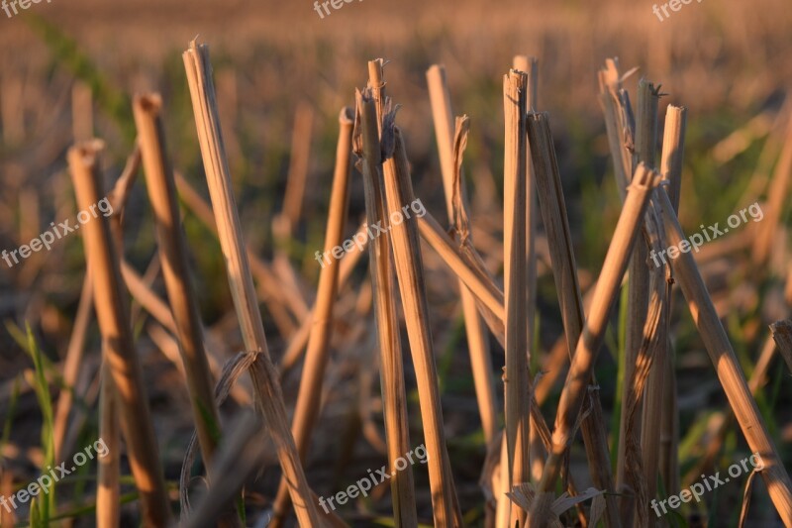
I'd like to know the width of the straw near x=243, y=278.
About 0.004 m.

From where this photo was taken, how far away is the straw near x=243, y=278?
About 0.259 m.

